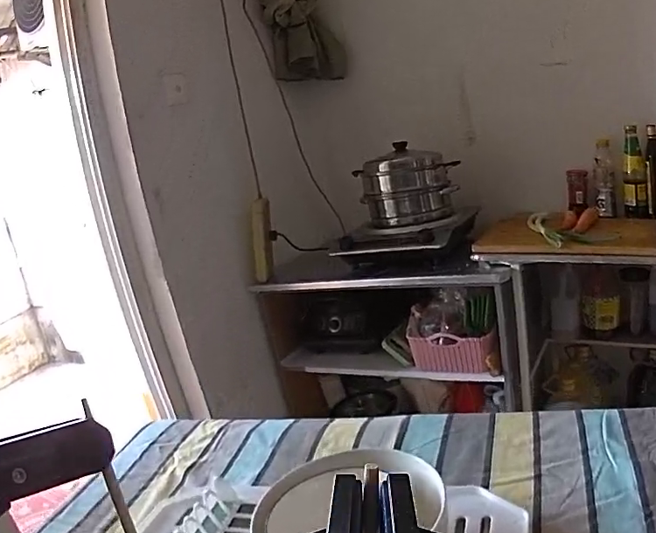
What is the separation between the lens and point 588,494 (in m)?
0.427

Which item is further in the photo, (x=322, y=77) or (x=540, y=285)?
(x=322, y=77)

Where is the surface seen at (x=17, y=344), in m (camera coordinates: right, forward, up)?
(-2.264, 3.430, -0.478)

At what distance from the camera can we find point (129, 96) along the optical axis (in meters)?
1.234

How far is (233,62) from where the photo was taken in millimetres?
1519

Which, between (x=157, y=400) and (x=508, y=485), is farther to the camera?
(x=157, y=400)

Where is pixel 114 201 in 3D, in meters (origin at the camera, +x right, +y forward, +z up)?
(-0.539, 1.289, 0.179)

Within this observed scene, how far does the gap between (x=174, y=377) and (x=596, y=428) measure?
114.9 cm

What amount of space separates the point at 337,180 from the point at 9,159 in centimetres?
208.7

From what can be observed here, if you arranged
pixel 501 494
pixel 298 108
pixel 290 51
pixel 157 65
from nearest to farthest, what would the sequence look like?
pixel 501 494
pixel 157 65
pixel 290 51
pixel 298 108

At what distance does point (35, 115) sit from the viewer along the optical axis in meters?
2.677

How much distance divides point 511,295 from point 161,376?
3.026 feet

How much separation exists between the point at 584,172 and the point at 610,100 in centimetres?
23.4

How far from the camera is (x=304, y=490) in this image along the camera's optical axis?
0.426 meters

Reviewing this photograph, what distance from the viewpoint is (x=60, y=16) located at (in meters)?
1.183

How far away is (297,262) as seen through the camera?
167.3 cm

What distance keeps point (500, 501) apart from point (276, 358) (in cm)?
123.8

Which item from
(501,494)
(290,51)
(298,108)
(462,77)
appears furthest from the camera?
(298,108)

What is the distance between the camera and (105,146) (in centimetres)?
126.4

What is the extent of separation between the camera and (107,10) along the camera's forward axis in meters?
1.161

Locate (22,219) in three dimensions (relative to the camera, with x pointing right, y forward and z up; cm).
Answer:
(-188.7, 295.6, 35.7)

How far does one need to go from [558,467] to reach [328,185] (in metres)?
1.497

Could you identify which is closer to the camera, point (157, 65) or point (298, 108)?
point (157, 65)
